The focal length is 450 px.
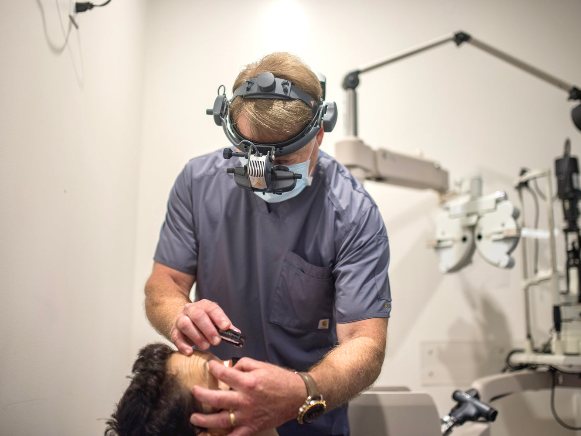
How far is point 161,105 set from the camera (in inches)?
95.5

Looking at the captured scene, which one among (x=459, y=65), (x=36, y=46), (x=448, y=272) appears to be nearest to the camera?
(x=36, y=46)

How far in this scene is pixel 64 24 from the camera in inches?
55.9

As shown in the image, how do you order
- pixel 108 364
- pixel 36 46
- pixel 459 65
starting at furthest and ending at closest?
pixel 459 65
pixel 108 364
pixel 36 46

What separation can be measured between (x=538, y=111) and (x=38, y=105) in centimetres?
274

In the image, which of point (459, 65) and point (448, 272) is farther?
point (459, 65)

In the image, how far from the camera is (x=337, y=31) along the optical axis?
2613 millimetres

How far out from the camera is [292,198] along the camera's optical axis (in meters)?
1.25

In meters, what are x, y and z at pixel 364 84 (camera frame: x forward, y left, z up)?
(2.65, -0.44, 0.79)

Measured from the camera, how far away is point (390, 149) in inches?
101

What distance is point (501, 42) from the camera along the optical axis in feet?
9.16

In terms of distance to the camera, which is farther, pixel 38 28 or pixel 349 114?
pixel 349 114

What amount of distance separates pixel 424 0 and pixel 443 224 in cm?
144

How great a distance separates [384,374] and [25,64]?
2177 mm

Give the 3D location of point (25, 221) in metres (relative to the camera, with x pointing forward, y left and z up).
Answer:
(1.17, 0.69, -0.01)

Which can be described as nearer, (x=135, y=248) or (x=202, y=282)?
(x=202, y=282)

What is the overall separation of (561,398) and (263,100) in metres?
2.47

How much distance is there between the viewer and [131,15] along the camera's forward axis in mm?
2172

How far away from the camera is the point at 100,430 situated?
179cm

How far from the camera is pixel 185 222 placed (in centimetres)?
129

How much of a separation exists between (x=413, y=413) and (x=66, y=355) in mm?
1099

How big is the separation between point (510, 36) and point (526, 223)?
1191 mm

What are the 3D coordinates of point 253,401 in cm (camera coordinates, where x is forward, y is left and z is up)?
(79, 7, -33)
